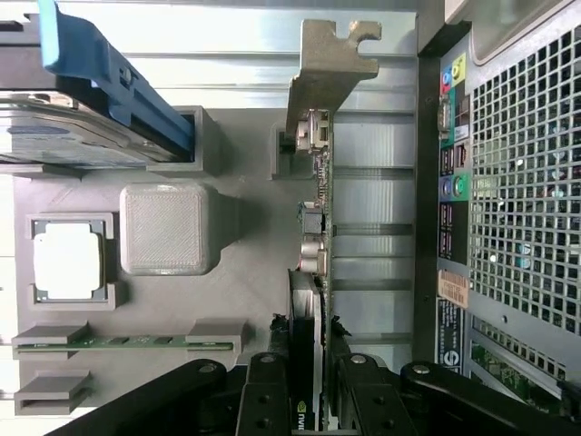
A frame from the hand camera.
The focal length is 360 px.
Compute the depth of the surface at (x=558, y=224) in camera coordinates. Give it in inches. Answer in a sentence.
From where the picture was taken, the surface at (x=558, y=224) is about 5.4 in away.
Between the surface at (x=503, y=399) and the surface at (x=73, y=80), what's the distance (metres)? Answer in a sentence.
The actual distance between the surface at (x=503, y=399) and the surface at (x=73, y=80) is close to 0.139 m.
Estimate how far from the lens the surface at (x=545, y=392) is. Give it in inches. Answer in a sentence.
In this image, the depth of the surface at (x=545, y=392) is roughly 6.0 in.
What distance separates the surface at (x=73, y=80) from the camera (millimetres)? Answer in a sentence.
The estimated depth of the surface at (x=73, y=80) from the camera is 97 mm.
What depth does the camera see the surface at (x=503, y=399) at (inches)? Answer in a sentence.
Looking through the camera, the surface at (x=503, y=399) is about 3.4 in away.
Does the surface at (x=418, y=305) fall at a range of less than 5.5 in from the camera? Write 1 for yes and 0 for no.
0
